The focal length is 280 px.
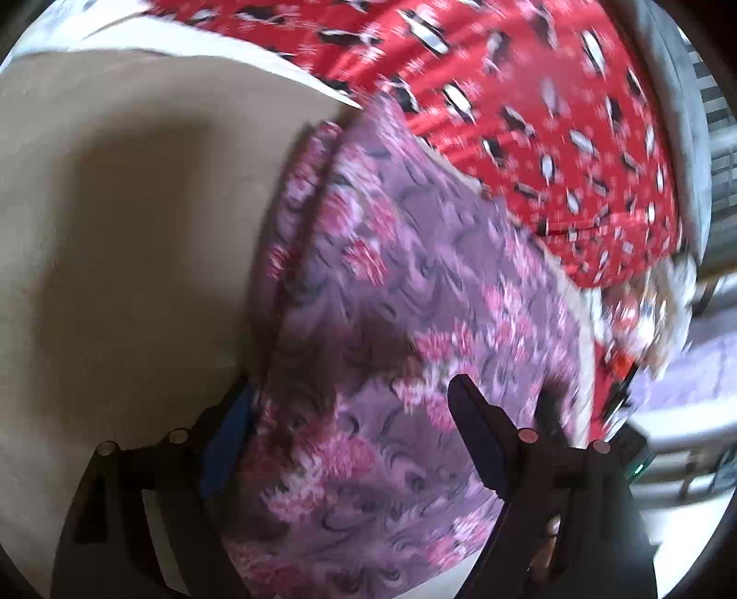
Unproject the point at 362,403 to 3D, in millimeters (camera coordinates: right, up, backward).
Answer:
(3, -40, -106)

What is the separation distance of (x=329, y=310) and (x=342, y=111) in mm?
121

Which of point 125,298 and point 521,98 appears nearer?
point 125,298

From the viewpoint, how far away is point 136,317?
75 millimetres

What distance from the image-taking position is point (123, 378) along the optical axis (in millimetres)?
69

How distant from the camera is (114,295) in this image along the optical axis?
2.78 inches

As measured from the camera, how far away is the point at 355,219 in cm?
11.6

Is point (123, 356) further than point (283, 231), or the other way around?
point (283, 231)

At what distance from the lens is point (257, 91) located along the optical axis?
0.111 metres

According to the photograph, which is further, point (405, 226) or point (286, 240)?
point (405, 226)

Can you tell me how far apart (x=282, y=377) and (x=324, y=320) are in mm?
26

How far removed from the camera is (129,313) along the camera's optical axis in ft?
0.241

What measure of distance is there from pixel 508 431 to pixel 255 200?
12.5 cm

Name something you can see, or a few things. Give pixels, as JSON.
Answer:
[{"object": "beige mat", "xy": [115, 208]}]

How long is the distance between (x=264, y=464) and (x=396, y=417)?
0.194 ft

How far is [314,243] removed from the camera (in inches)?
4.21

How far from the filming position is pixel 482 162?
0.288 meters

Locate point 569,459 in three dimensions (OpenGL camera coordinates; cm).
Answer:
(6.2, -4.6, -5.4)
